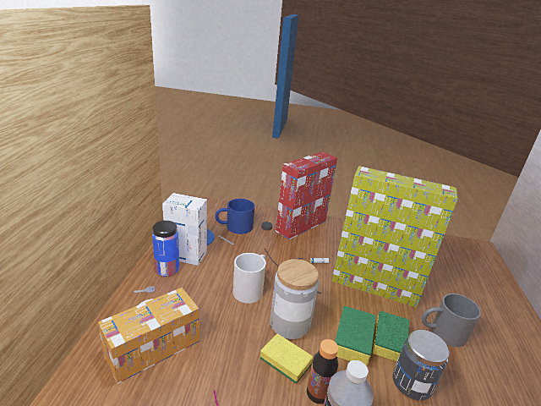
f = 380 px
- Please verify whether the lens is less than 40 centimeters from the box at (188, 225). Write 1 for yes and 0 for no.
- 0
- Find the depth of the sponge at (390, 335). Report lengths in centimeters.
- 79.0 centimeters
- Need the closer of the surface at (344, 209) and the surface at (76, 73) to the camera.
- The surface at (76, 73)
